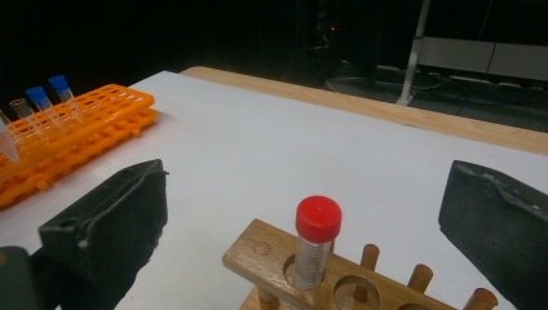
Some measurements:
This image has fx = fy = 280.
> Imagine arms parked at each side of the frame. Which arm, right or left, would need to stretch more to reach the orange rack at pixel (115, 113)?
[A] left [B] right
B
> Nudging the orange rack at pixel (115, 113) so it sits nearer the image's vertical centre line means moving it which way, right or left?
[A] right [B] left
A
